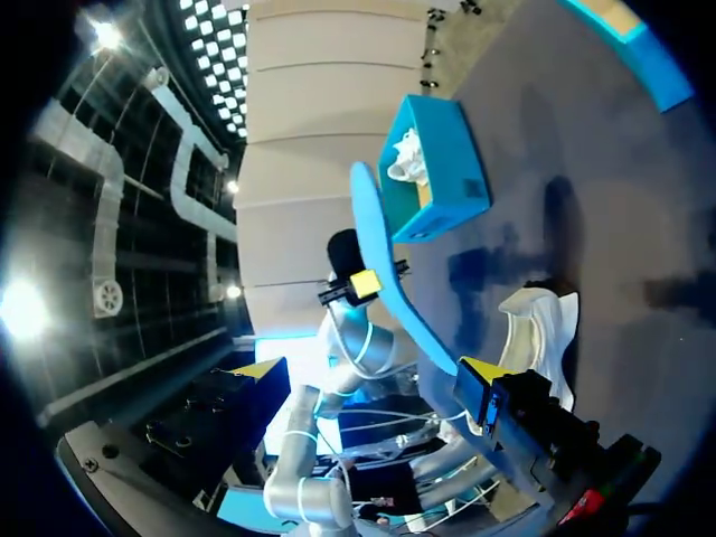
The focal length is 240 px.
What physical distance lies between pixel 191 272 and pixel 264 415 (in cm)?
543.2

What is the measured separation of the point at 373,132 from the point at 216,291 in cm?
506.2

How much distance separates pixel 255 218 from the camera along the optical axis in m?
1.738

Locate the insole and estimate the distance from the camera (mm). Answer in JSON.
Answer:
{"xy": [392, 281], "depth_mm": 216}

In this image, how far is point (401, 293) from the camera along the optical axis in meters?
0.216

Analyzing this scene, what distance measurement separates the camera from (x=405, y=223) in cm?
78.6

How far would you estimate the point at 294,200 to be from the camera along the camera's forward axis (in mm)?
1742

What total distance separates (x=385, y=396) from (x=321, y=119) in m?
2.793

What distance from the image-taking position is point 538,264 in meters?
0.330

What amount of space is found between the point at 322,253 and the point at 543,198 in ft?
5.740

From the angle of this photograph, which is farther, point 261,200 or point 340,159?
point 340,159

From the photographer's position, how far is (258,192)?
66.79 inches

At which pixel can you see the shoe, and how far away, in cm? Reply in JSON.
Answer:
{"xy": [543, 326], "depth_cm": 24.5}

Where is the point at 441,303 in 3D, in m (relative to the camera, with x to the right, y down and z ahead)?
(0.213, 0.091, 0.725)

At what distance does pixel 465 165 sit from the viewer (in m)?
0.433

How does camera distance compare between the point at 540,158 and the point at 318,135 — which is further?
the point at 318,135

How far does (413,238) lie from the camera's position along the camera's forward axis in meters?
0.722

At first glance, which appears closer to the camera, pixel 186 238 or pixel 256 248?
pixel 256 248

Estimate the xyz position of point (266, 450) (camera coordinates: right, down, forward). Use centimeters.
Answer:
(-88.2, 143.8, 138.6)
